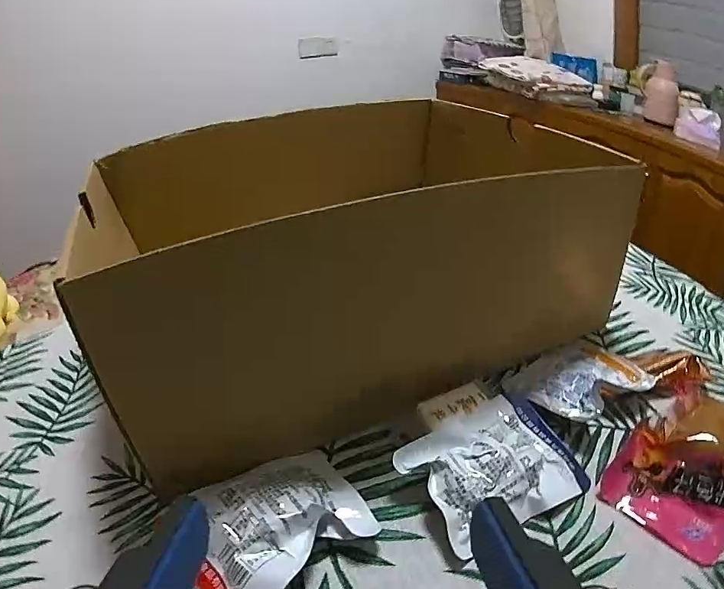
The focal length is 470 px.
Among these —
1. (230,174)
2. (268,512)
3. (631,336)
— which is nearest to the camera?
(268,512)

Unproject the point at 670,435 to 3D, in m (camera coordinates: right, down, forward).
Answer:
(0.156, 0.063, 0.191)

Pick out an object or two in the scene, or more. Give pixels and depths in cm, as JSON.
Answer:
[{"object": "cardboard box", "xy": [345, 287], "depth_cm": 18.2}, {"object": "silver packet", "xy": [269, 524], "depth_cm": 16.6}]

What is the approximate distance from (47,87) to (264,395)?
189.2 centimetres

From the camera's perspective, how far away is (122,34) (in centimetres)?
145.6

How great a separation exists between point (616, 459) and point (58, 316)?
1.044 meters

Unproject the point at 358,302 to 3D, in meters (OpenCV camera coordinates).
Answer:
(-0.001, 0.003, 0.188)

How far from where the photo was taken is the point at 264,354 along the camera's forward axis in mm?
180

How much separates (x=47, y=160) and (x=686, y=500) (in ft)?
6.746

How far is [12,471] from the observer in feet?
0.678

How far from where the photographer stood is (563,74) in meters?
1.639

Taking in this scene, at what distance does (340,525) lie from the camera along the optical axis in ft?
0.560

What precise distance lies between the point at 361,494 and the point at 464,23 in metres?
2.452

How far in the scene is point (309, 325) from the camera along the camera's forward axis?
183 mm

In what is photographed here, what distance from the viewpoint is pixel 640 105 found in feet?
4.829

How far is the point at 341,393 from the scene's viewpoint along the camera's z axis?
0.692 ft

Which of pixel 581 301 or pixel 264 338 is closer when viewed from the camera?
pixel 264 338

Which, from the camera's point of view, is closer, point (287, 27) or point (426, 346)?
point (426, 346)
